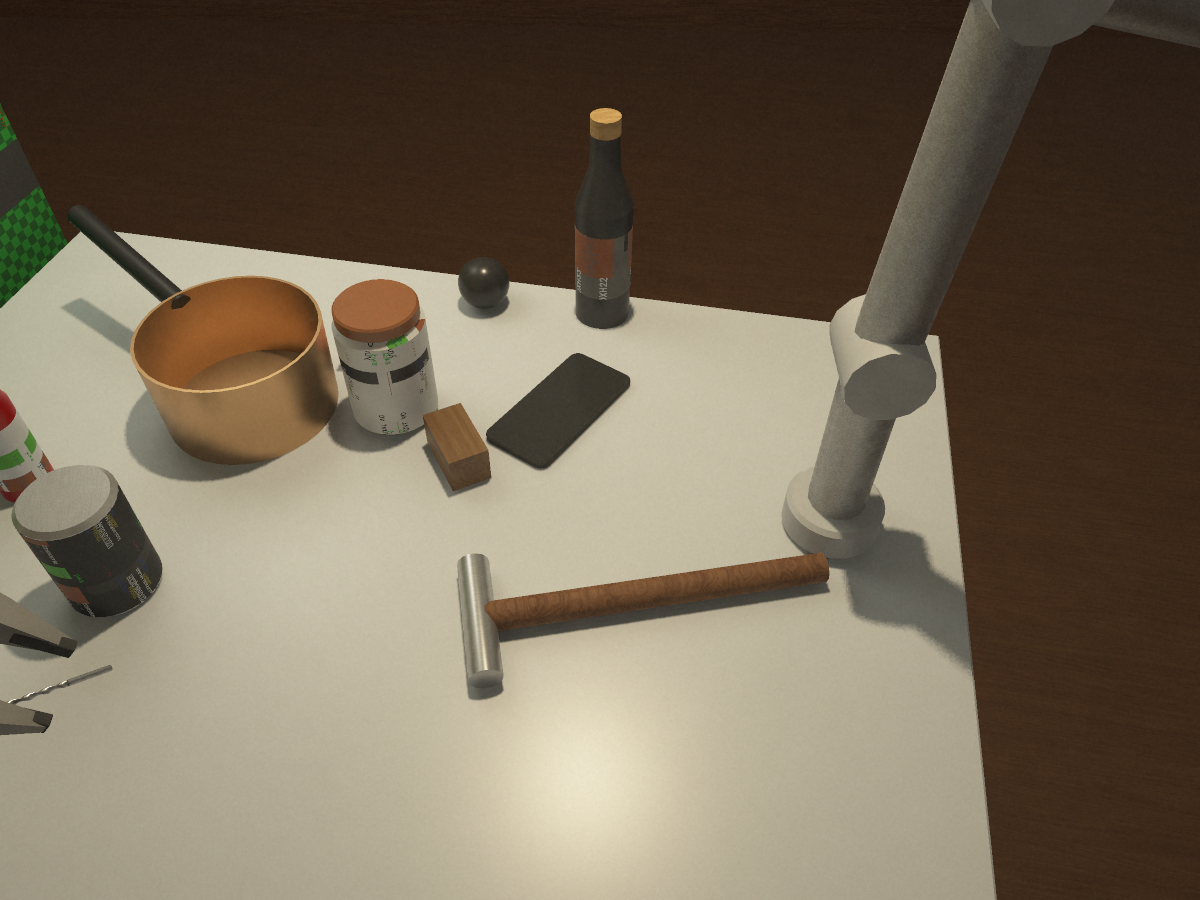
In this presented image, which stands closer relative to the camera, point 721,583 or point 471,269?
point 721,583

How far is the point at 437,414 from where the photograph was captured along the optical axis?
33.60 inches

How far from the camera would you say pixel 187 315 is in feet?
2.948

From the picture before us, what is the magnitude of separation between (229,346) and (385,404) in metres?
0.220

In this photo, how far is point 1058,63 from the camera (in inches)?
144.94

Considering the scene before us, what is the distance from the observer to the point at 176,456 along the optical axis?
86.3cm

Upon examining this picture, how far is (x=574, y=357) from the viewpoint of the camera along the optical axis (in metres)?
0.956

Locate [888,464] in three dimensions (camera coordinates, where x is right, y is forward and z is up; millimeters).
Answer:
(275, 868, -14)

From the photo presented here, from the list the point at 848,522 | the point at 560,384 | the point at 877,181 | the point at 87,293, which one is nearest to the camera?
the point at 848,522

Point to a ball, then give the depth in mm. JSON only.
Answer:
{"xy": [483, 282], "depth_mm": 982}

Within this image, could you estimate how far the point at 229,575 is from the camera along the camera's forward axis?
770 millimetres

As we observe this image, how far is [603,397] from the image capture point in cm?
91.5

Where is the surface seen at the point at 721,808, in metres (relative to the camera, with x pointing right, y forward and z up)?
(0.085, 0.640, -0.252)

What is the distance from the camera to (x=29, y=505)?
0.678m

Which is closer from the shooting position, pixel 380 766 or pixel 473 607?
pixel 380 766

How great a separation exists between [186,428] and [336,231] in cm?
210.9

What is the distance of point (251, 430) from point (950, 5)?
153.17 inches

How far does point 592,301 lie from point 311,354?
302 mm
